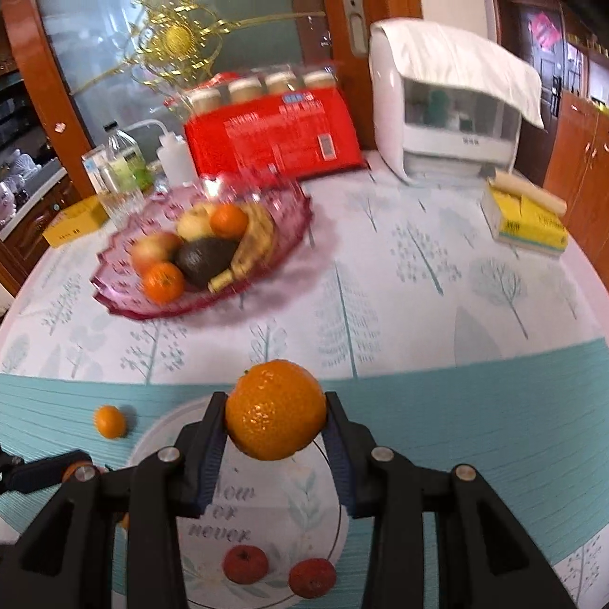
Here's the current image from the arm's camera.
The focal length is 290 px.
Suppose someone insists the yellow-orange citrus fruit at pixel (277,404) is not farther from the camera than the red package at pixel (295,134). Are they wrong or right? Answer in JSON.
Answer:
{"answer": "right"}
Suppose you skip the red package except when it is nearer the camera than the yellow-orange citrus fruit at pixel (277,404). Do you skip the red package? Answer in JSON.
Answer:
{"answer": "yes"}
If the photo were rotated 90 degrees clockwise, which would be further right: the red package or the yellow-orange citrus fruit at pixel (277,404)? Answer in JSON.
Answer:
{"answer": "the red package"}
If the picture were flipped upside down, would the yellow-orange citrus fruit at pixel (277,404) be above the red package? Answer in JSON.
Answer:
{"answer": "yes"}
